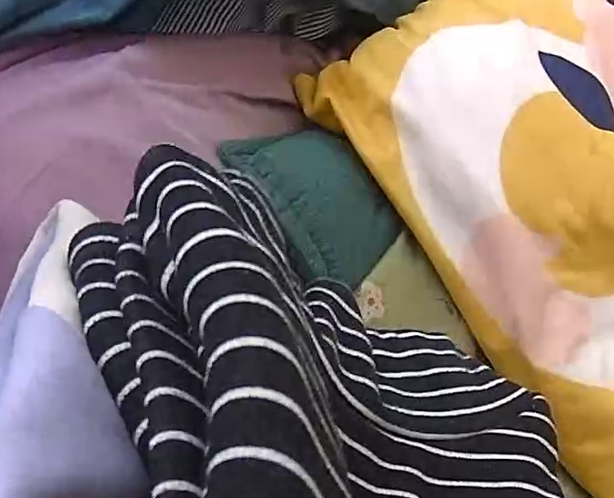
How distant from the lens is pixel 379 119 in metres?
0.41

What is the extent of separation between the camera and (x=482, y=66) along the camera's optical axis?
1.336ft

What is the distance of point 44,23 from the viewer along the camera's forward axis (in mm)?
348

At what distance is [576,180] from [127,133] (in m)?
0.26

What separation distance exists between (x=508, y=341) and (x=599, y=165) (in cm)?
12.3

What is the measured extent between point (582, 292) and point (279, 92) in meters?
0.22

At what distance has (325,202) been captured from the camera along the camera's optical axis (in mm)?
391

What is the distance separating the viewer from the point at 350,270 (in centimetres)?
38.4

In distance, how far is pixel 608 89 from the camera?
0.41m

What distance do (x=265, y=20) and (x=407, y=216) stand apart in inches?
5.77

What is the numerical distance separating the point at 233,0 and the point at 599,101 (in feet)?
0.77

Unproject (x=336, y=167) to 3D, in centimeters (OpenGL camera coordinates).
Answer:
(1.8, 4.9, -40.9)

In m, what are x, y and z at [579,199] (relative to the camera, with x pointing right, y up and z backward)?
(0.162, 0.034, -0.383)

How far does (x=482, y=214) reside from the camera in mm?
386

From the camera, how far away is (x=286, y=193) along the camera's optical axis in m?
0.38

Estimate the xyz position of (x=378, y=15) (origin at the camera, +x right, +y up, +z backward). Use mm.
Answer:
(51, 164, -453)

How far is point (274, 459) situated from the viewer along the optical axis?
88 millimetres

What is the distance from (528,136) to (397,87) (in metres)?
0.09
